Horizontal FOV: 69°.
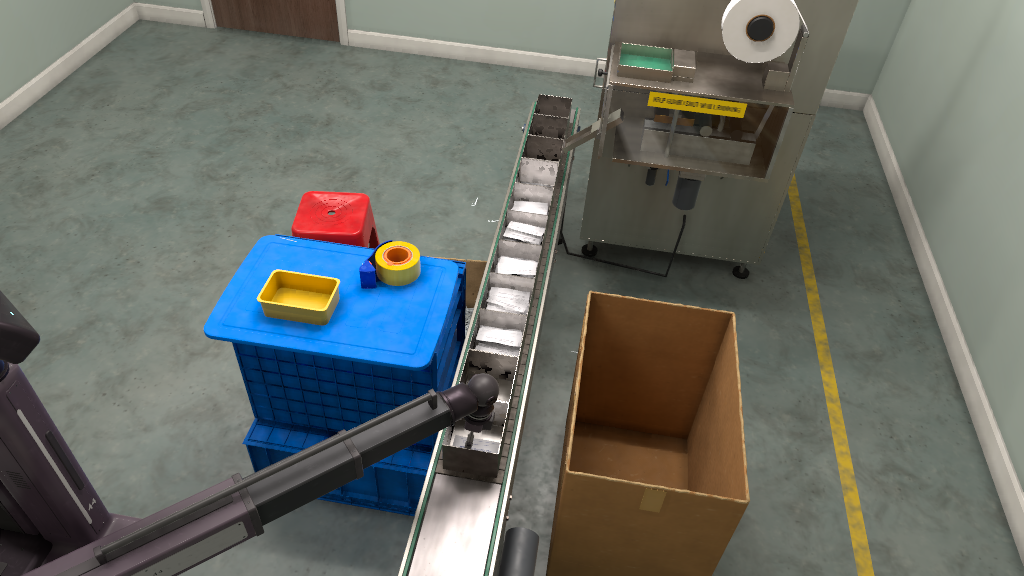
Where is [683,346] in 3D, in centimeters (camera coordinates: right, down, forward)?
(51.6, 17.6, 225.6)

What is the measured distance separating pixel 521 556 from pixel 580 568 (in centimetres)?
37.1

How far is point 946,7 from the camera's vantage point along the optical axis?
343.8 cm

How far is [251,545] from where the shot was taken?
2207mm

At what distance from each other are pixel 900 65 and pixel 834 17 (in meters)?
1.81

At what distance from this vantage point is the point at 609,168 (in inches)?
114.05

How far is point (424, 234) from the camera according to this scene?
10.768ft

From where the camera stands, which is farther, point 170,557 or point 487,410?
point 487,410

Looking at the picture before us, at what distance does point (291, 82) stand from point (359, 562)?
2889 millimetres

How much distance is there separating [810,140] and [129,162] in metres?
3.45

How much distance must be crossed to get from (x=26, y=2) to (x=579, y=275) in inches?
121.95

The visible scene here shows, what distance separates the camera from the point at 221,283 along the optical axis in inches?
117.86

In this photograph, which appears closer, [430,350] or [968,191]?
[430,350]

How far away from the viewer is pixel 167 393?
2589mm

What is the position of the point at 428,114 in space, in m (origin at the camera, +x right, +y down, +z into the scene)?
(-0.446, -0.927, 4.008)

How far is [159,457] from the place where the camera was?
2.40 metres

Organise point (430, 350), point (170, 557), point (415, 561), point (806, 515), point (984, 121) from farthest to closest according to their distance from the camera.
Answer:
point (984, 121)
point (806, 515)
point (430, 350)
point (415, 561)
point (170, 557)

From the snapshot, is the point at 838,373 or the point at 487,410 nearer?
the point at 487,410

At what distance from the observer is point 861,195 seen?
12.061 ft

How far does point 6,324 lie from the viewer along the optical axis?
1.07 metres

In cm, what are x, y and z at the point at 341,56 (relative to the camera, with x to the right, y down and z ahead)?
(-100.6, -136.6, 442.7)

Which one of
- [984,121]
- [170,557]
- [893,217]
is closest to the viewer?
[170,557]

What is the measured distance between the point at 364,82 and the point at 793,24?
2630mm
